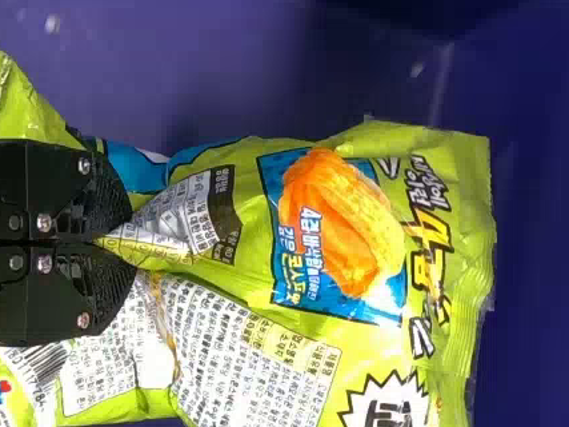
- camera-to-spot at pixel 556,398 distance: 0.21 metres.
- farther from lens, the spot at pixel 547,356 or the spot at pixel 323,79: The spot at pixel 323,79.
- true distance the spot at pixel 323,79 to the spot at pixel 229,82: 0.05 metres.
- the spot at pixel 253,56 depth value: 0.28 metres.
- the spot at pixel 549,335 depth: 0.23 metres.
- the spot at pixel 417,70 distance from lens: 0.30 metres.
